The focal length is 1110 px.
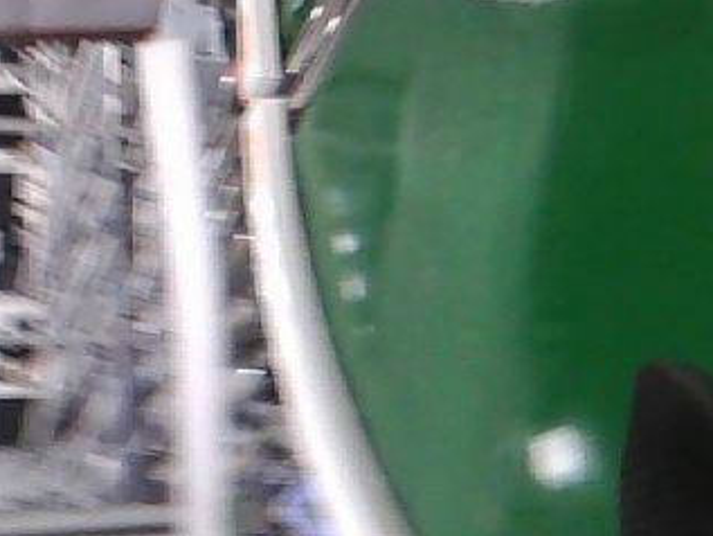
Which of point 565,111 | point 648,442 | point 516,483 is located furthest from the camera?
point 516,483

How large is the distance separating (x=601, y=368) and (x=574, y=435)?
0.053 meters

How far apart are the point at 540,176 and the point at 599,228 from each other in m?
0.081

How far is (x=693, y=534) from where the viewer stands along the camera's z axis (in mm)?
110

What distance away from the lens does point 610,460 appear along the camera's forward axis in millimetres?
684

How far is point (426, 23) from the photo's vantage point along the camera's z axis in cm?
96.0

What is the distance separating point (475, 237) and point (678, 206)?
0.814 feet

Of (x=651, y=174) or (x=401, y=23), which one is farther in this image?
(x=401, y=23)

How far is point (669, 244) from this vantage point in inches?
24.97

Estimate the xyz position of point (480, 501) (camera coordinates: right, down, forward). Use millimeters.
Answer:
(89, 170, 847)

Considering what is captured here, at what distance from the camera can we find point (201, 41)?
1.881 m

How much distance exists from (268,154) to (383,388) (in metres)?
0.426

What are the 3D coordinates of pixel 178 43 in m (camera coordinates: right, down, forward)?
(-0.292, -0.365, 1.783)

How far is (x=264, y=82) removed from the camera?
55.07 inches

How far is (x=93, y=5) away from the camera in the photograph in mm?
2150

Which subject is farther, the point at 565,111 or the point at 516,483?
the point at 516,483

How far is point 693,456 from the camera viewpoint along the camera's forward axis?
0.109m

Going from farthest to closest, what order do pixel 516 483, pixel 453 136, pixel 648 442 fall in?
pixel 453 136, pixel 516 483, pixel 648 442

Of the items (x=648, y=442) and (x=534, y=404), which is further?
(x=534, y=404)

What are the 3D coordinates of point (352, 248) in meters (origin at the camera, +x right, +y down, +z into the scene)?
(-0.006, -0.019, 1.128)

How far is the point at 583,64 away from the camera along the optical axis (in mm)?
717

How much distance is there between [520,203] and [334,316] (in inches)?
16.69

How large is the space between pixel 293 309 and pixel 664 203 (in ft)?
2.161
